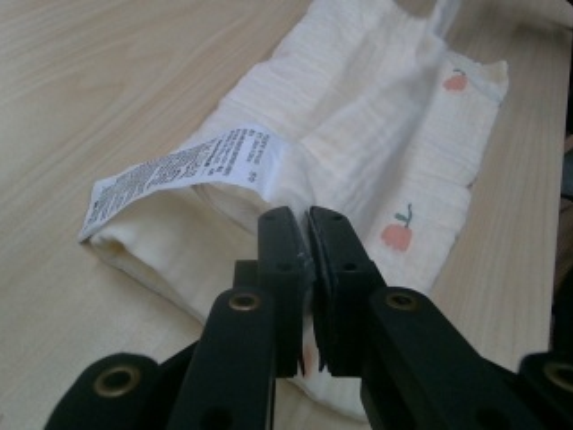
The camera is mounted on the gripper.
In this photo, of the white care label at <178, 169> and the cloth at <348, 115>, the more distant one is the cloth.
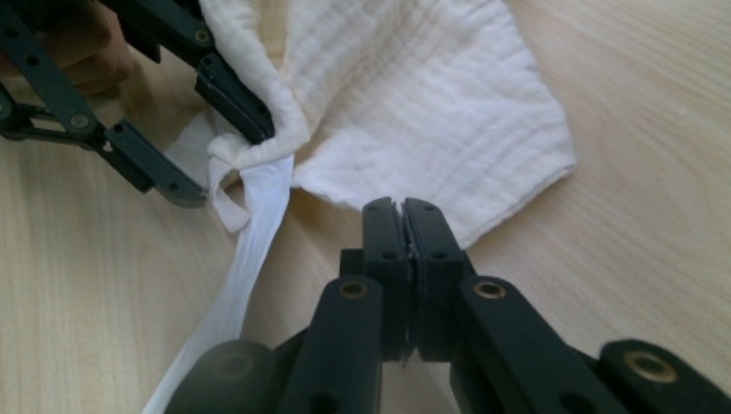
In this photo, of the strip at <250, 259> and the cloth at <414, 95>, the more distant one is the cloth.
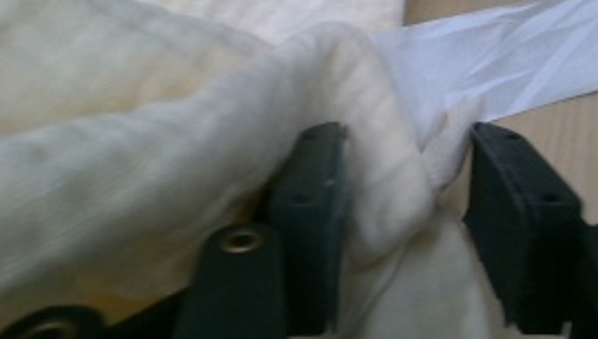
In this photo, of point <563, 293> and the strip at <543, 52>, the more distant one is the strip at <543, 52>.
